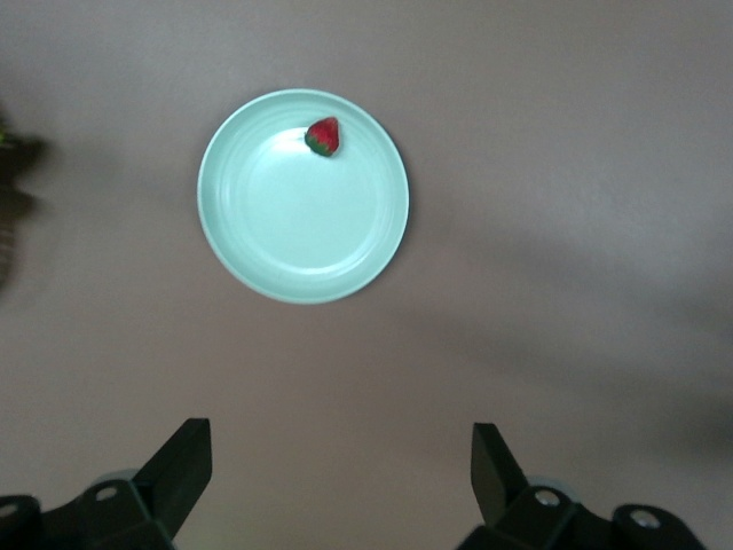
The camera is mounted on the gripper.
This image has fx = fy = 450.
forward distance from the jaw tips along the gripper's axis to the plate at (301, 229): 289 millimetres
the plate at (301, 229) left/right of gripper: Left
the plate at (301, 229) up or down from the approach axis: Up
